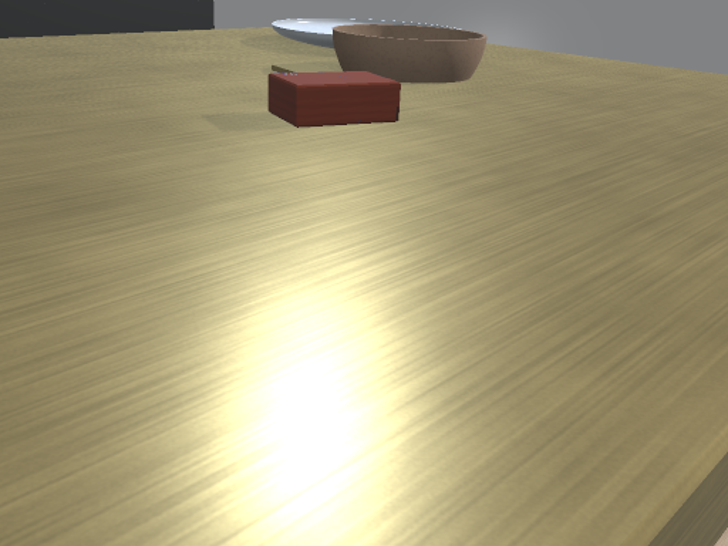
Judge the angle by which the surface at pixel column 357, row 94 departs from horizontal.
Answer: 90°
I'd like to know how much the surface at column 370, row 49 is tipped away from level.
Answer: 80°
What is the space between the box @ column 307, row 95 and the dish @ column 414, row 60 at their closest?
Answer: 8.3 centimeters
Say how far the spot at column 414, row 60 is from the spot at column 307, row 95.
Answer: 14.3 centimeters
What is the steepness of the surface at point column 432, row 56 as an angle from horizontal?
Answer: 78°
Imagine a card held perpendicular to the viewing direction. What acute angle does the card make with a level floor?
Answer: 67°
